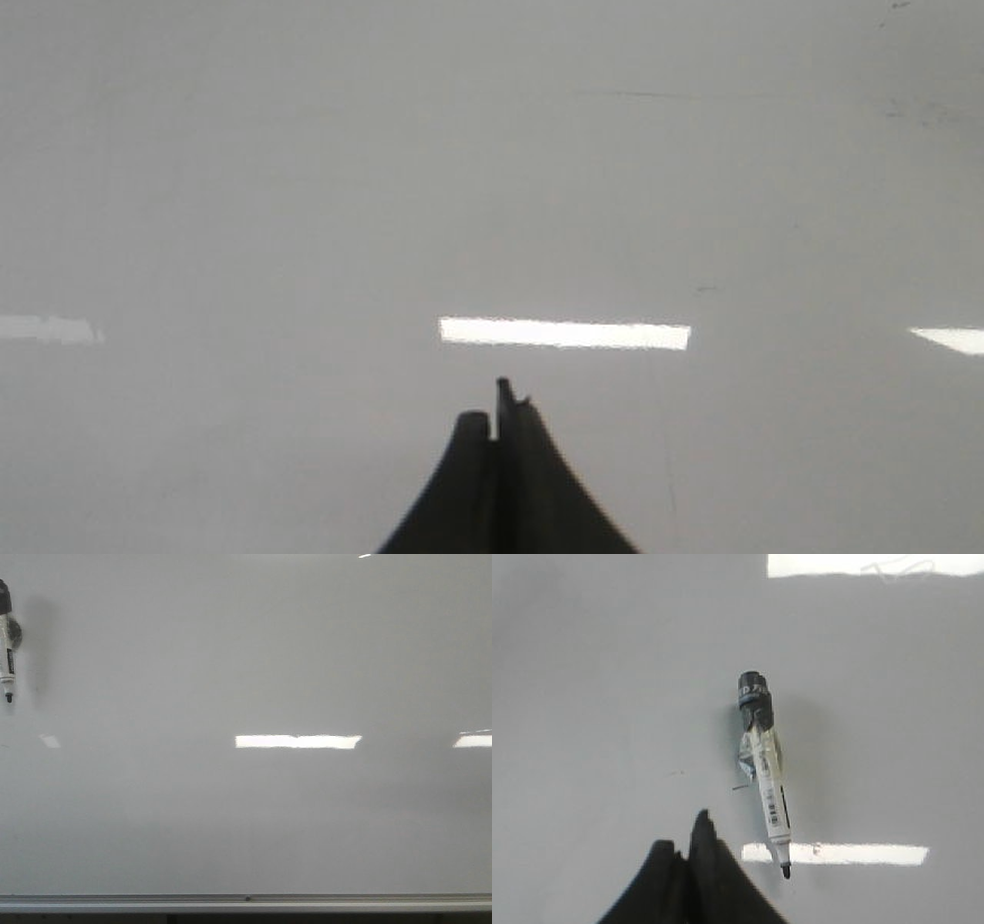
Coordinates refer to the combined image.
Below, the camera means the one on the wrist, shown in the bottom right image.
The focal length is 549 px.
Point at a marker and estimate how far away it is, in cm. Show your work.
Location: (768, 772)
Edges: (749, 671), (770, 841)
Size in the image = √((770 − 749)² + (841 − 671)²) = 171 px
Actual size ≈ 11.4 cm
Depth = focal length × actual size / size in the image = 549 × 11.4 / 171 = 36.6 cm
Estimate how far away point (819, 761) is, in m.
0.386
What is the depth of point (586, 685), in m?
0.403
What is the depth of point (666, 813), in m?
0.379
